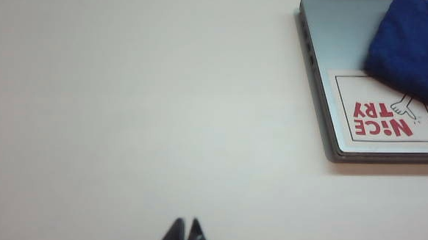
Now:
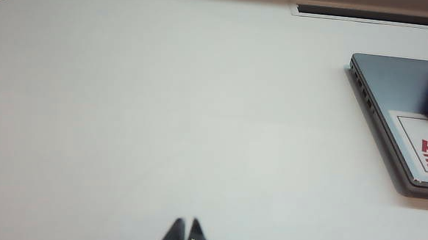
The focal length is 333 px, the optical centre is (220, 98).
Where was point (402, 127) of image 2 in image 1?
[338, 90]
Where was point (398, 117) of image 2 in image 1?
[336, 77]
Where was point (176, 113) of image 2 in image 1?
[114, 98]
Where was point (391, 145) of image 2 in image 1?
[326, 111]
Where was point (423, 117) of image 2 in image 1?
[362, 74]
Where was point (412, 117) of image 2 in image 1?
[350, 75]
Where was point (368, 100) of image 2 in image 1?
[311, 57]
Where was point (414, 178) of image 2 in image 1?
[340, 149]
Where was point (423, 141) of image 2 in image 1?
[357, 104]
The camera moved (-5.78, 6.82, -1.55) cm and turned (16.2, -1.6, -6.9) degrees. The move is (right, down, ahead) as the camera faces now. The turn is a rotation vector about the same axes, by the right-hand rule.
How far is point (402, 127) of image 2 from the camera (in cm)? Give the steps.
In image 1: (338, 90)
Lens distortion: small
With the camera's turn undone = (338, 90) rotated by (-16.2, 1.6, 6.9) degrees = (348, 202)
Parallax in y = 202 - 127 = 75 px
Pixels from centre = 202 - 98 = 104 px
Depth = (focal length · move down - pixels from centre · move ahead) / parallax = (333 · 6.82 - 104 · (-1.55)) / 75 = (2271.06 - (-161.2)) / 75 = 2432.26 / 75 = 32.4 cm
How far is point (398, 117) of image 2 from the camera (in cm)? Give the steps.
In image 1: (336, 77)
Lens distortion: small
With the camera's turn undone = (336, 77) rotated by (-16.2, 1.6, 6.9) degrees = (346, 188)
Parallax in y = 188 - 117 = 71 px
Pixels from centre = 188 - 98 = 90 px
Depth = (focal length · move down - pixels from centre · move ahead) / parallax = (333 · 6.82 - 90 · (-1.55)) / 71 = (2271.06 - (-139.5)) / 71 = 2410.56 / 71 = 34.0 cm
